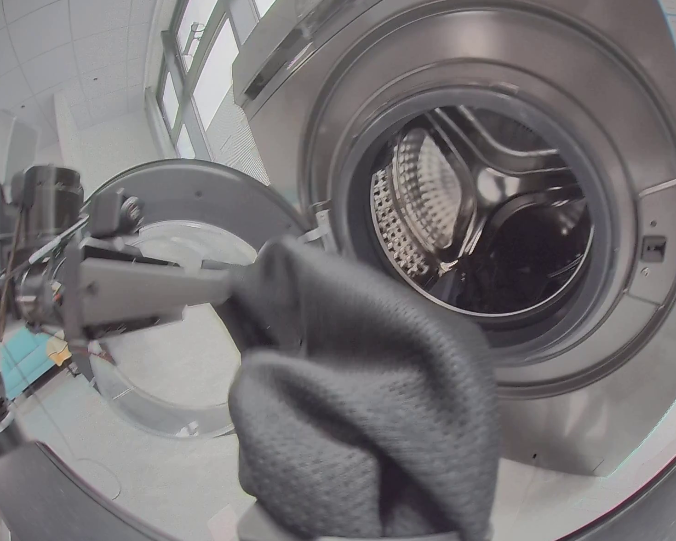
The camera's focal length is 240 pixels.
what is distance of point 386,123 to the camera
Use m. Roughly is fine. roughly 0.21m
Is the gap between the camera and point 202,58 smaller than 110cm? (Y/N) N
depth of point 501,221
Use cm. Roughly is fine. roughly 41cm
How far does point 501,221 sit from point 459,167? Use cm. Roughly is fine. roughly 14cm
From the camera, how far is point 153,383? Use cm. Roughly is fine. roughly 30cm
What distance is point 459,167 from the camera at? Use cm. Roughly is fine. roughly 42cm
